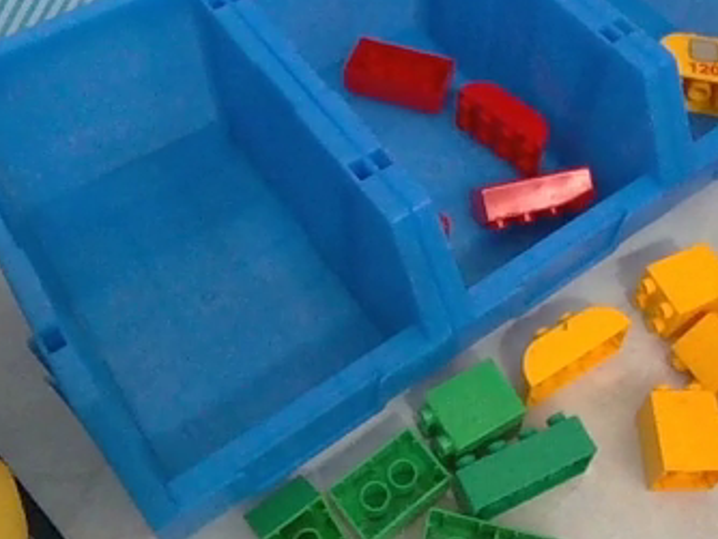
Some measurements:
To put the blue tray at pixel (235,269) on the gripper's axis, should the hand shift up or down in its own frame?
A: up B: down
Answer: B
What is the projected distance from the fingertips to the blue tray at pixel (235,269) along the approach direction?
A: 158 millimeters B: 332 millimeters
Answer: B
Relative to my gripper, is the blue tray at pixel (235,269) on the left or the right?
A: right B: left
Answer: B
